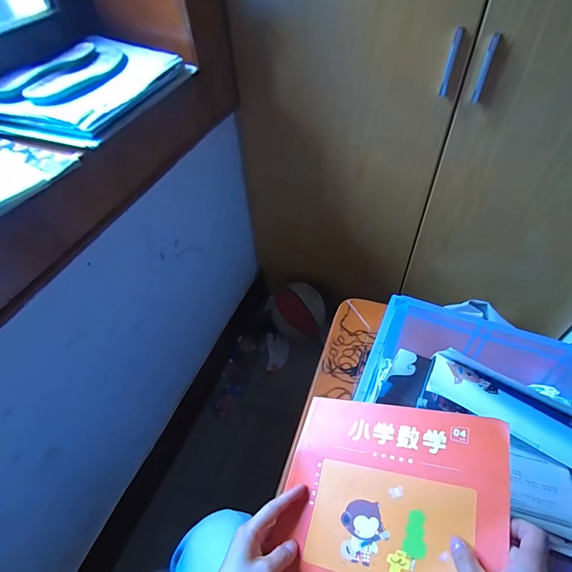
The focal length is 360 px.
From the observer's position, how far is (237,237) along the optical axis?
3.754 feet

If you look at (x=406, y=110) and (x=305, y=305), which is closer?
(x=406, y=110)

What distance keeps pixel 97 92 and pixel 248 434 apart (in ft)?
3.063

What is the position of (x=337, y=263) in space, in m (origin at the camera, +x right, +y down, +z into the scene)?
(0.170, -0.064, 1.160)

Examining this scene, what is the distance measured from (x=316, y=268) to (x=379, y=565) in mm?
918

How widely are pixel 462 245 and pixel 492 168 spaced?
210mm

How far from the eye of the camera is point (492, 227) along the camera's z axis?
896 mm

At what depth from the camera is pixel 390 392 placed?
53.8cm

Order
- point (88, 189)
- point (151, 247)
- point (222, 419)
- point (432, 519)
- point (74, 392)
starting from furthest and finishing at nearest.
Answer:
point (222, 419)
point (151, 247)
point (74, 392)
point (88, 189)
point (432, 519)

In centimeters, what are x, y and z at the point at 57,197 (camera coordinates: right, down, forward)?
(-31.8, -11.8, 55.4)

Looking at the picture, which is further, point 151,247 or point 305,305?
point 305,305

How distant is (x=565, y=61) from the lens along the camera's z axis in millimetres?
651

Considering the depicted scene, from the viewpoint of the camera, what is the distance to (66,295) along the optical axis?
2.053 ft

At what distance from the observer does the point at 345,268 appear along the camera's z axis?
1.162 meters

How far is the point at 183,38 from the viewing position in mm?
776

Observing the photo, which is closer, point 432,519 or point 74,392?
point 432,519

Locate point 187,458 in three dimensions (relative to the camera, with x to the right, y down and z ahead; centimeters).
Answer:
(-30.0, 53.3, 107.5)

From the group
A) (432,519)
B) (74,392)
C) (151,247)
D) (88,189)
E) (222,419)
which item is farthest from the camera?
(222,419)

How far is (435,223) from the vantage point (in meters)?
0.955

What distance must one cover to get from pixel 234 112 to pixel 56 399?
2.425 feet

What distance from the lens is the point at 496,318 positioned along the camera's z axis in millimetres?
966

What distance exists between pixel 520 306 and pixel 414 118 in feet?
1.964

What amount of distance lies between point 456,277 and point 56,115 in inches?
38.24
